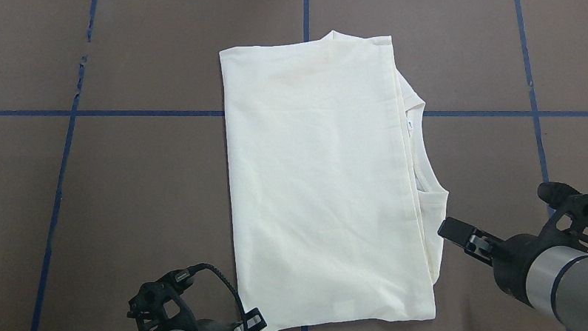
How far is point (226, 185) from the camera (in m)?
0.842
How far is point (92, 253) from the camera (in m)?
0.807
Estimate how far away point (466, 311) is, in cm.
78.5
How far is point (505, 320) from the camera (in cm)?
78.2
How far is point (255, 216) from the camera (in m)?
0.818
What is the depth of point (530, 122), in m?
0.897
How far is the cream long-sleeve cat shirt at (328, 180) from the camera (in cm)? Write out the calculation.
True size ≈ 32.3 cm
Edge pixels: (230, 189), (427, 171)
Size in the image = √((427 - 230)² + (189 - 171)²) = 198 px
Focal length ≈ 520 px
Distance = focal length · true size / size in the image = 520 · 32.3 / 198 = 84.8 cm
